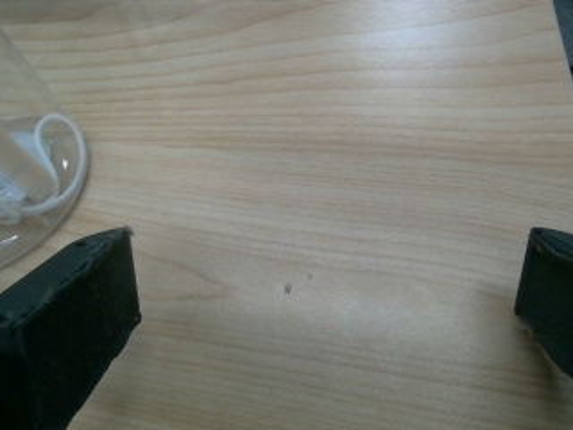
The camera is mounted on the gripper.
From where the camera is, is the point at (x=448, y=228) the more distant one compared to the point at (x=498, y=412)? Yep
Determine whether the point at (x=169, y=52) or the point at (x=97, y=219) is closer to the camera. The point at (x=97, y=219)
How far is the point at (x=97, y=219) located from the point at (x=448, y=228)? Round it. 5 inches
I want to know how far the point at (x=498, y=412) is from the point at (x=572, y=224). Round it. 2 inches
